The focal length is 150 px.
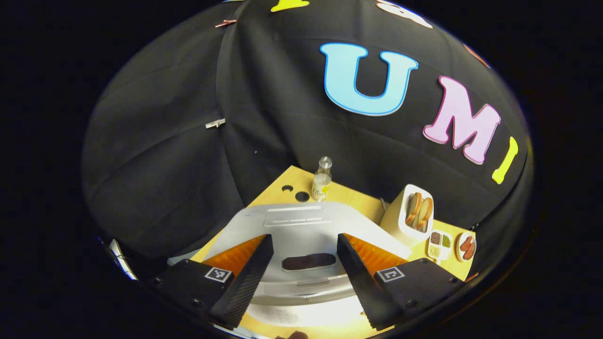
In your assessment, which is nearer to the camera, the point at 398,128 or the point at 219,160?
the point at 398,128

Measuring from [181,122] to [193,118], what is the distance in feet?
0.216

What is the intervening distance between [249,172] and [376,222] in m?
0.712

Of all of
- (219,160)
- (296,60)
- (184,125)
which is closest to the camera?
(296,60)

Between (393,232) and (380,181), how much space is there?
26.8cm

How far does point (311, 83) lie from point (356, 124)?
22.8cm

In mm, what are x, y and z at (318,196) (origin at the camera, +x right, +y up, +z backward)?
(57, -95, -531)

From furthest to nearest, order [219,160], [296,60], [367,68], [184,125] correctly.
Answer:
[219,160] > [184,125] > [296,60] > [367,68]

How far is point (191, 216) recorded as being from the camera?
68.8 cm

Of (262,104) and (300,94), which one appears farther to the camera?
(262,104)

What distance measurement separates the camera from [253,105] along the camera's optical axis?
586 mm

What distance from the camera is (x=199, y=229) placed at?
0.758 m

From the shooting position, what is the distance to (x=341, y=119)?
47.8cm

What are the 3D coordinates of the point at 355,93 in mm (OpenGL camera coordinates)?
(170, 291, -402)

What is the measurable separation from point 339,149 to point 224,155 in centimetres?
62.3

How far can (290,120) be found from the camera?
0.560m

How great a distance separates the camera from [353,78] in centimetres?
37.4

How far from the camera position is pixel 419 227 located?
0.283 m

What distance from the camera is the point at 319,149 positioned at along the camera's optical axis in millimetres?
584

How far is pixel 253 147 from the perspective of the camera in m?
0.743

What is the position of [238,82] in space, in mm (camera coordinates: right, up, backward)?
(-295, 473, -522)

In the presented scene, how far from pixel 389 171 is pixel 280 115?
492mm
